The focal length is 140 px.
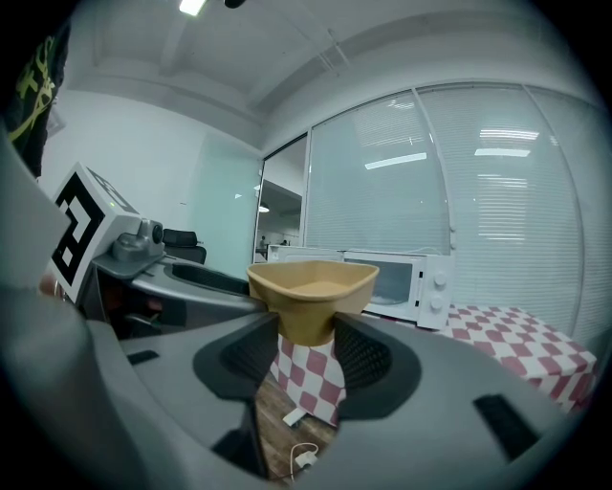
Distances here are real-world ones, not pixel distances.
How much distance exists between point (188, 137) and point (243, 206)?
1.16m

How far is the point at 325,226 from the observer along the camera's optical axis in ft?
3.86

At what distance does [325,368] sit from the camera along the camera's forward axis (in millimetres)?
363

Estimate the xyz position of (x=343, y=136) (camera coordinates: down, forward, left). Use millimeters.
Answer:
(-992, 1100, -366)

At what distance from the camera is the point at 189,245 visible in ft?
3.88

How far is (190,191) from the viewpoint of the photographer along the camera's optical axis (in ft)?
4.45

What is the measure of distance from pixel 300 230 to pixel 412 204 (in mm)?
918

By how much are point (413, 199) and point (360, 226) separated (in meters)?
0.39

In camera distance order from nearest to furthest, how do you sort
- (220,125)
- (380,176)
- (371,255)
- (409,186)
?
(371,255)
(409,186)
(380,176)
(220,125)

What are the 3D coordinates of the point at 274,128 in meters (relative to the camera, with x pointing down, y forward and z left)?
(-1.842, 1.883, 0.448)

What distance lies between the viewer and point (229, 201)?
1.70m

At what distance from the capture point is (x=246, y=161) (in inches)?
72.52

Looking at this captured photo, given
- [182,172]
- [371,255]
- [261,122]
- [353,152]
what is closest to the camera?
[371,255]

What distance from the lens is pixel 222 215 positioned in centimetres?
165.1

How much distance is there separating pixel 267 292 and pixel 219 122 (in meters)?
2.51

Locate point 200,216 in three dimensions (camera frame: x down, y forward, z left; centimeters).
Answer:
(-33.7, 146.0, 120.4)

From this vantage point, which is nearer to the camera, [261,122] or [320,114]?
[320,114]

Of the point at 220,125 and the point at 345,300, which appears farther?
the point at 220,125

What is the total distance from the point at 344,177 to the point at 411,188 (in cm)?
51.8

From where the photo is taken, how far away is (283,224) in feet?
5.97

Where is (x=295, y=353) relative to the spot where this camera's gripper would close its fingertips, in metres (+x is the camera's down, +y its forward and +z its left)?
(0.315, 0.317, 0.018)

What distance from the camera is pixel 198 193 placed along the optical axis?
4.667 ft

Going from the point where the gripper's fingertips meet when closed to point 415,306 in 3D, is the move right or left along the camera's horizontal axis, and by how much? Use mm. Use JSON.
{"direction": "right", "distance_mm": 413}

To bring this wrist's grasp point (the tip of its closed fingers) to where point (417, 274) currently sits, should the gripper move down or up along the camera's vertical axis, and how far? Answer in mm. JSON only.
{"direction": "down", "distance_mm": 50}

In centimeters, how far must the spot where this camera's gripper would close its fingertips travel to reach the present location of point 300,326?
1.5

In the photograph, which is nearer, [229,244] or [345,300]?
[345,300]

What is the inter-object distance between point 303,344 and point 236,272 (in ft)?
6.33
